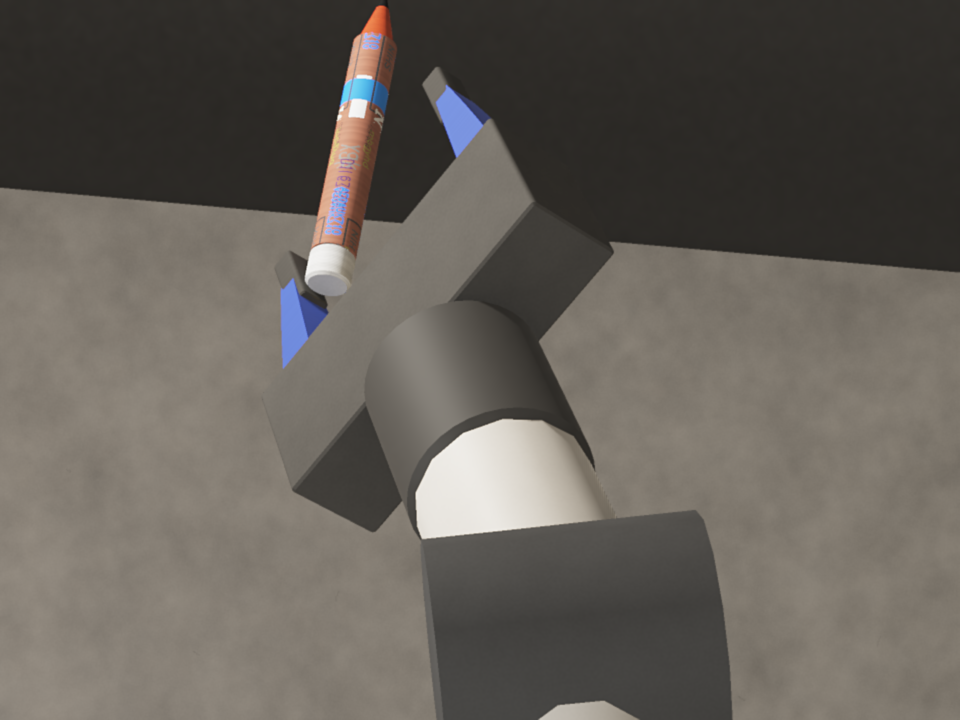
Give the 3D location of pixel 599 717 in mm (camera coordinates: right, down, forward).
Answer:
(29, 87, 714)

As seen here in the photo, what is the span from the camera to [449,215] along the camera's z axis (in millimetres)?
860

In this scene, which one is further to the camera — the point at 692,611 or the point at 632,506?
the point at 632,506

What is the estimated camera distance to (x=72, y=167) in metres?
1.90

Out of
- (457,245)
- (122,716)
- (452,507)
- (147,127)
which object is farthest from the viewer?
(122,716)

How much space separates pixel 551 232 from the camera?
834 mm

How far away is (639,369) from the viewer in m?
2.02

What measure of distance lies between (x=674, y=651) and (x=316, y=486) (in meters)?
0.18

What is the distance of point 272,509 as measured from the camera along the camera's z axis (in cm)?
199.4

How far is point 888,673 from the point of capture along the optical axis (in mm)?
2000

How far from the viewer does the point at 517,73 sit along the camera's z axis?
150.4 centimetres

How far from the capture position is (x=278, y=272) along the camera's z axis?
953mm

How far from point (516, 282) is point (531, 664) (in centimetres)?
16.0

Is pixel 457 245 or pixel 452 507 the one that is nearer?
pixel 452 507

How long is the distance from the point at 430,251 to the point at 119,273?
1.17m

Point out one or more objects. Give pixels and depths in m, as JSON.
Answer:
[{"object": "marker", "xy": [352, 157], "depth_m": 0.952}]

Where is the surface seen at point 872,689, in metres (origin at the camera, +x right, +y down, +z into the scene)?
(0.268, 0.225, 1.999)

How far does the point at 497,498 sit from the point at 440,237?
0.399 feet
